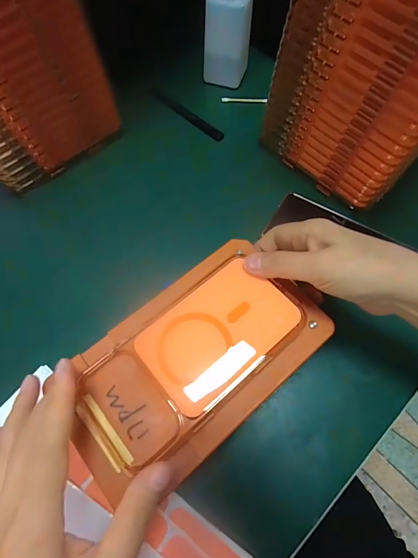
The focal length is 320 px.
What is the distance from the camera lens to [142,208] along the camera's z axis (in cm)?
57.6

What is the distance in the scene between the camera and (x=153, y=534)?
0.804 ft

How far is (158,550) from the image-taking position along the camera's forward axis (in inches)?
9.49

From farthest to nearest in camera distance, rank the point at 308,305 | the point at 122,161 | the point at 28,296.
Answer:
the point at 28,296 > the point at 122,161 > the point at 308,305

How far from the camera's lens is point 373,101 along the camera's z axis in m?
0.276

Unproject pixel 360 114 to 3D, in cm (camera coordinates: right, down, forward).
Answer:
(13.7, -14.8, 29.2)

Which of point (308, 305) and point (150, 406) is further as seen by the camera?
point (308, 305)

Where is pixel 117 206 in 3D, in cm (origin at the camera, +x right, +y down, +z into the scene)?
(-16.0, -12.6, 56.6)

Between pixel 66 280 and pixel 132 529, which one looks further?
pixel 66 280

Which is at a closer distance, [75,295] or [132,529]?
[132,529]

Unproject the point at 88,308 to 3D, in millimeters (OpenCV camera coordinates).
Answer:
(-266, 65, 712)

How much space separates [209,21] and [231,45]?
0.038 m

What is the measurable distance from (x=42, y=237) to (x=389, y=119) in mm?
633

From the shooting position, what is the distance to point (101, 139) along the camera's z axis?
39.2 cm

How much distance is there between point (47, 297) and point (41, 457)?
0.549 m

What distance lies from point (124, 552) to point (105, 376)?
0.100m

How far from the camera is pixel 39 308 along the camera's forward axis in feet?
2.076

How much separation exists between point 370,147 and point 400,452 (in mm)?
989

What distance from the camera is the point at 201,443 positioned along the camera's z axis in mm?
221

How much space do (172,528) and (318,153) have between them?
0.377 m

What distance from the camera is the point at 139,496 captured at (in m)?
0.175

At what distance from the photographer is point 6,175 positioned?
0.362 m

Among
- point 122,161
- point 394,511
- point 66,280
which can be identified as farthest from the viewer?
point 394,511
